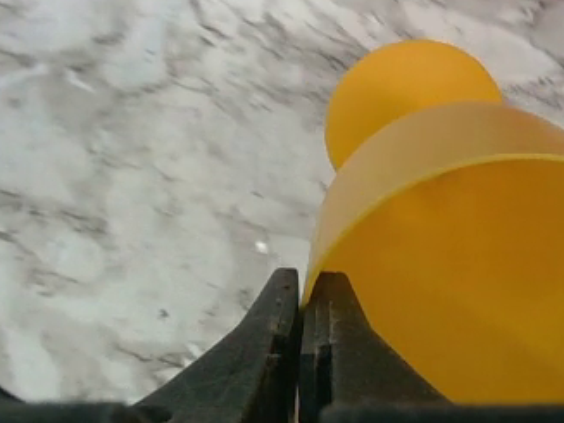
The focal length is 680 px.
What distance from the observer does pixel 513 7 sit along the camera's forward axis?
0.997 feet

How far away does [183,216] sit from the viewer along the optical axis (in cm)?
35.9

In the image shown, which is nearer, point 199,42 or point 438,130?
point 438,130

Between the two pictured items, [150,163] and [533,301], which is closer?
[533,301]

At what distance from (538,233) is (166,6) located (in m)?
0.240

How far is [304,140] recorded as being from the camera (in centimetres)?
33.7

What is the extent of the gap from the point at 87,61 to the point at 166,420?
31.7cm

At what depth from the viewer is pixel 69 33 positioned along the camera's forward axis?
1.186 ft

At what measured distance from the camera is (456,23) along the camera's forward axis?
31.1 centimetres

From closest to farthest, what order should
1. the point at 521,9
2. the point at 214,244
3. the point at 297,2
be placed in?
the point at 521,9
the point at 297,2
the point at 214,244

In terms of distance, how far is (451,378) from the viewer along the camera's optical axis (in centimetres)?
17.2

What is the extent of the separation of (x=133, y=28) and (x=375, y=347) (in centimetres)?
29.3

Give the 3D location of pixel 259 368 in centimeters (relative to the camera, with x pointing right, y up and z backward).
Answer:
(-0.3, -2.1, -9.1)

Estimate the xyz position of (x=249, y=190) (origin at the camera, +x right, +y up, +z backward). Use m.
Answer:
(-0.016, 0.011, -0.348)

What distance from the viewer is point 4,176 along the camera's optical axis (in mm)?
382

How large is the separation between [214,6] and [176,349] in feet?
0.589

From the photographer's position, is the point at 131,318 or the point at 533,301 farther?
the point at 131,318

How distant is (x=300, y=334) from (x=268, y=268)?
242mm

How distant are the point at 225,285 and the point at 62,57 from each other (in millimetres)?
147

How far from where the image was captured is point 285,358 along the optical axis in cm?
9.9

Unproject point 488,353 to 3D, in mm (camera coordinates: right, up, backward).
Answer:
(54, -37, -174)

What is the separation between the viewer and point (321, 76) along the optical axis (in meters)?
0.331

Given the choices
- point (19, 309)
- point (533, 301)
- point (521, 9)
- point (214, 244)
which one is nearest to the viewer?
point (533, 301)
